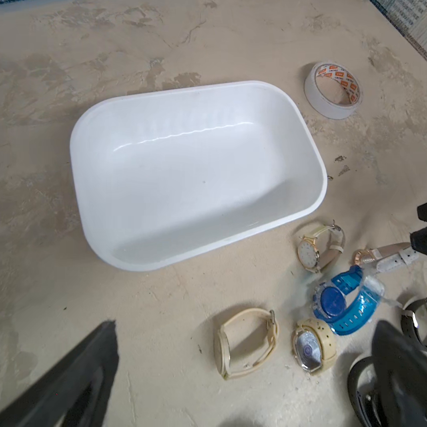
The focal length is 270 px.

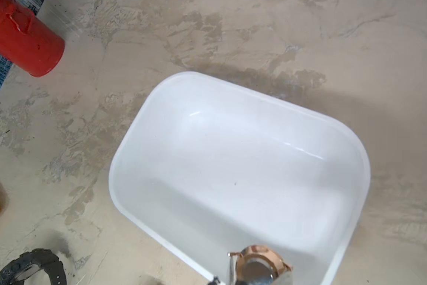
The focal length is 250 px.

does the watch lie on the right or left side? left
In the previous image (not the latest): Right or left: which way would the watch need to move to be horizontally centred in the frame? left
